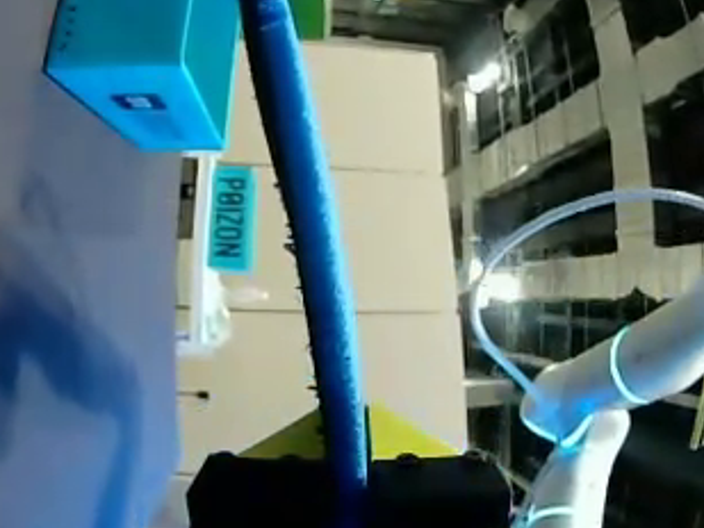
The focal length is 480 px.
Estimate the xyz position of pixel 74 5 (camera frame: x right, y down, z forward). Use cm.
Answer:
(-26.6, -23.9, 35.3)

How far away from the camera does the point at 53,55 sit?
1.158ft

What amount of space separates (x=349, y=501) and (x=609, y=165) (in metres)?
6.683

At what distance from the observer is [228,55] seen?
0.716 m

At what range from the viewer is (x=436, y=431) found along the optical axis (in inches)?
90.81

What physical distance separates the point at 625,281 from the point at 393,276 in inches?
150.25

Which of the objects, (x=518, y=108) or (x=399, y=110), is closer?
(x=399, y=110)

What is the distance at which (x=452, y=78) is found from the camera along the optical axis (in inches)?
313.96

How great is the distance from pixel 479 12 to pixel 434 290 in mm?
7239

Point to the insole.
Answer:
(301,153)

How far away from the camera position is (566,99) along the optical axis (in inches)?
239.12

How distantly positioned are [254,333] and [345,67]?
5.265 ft

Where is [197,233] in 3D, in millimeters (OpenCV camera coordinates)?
(-586, -110, 1756)

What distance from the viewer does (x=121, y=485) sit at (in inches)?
23.64

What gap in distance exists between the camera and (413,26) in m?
7.766

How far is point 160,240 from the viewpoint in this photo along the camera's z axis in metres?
0.876

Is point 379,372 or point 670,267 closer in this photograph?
point 379,372

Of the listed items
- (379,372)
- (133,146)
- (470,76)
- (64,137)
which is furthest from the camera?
(470,76)
